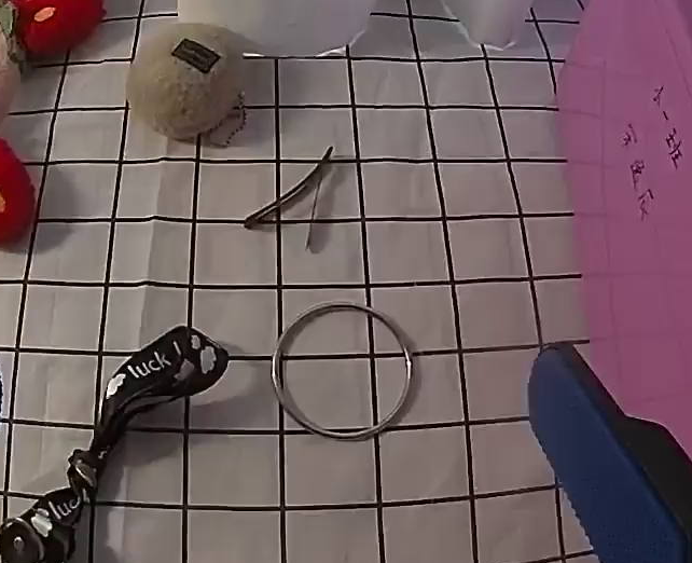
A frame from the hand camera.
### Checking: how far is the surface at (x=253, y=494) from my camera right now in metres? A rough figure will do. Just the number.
0.32

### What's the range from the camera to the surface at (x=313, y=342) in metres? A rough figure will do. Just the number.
0.35

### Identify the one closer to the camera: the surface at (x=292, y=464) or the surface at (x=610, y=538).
surface at (x=610, y=538)

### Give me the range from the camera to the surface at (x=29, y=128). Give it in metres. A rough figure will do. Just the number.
0.38

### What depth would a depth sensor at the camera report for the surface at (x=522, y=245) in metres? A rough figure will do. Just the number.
0.38

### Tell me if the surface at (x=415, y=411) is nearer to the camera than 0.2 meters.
No.

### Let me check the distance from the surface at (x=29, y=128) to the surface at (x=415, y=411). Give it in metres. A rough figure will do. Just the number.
0.29

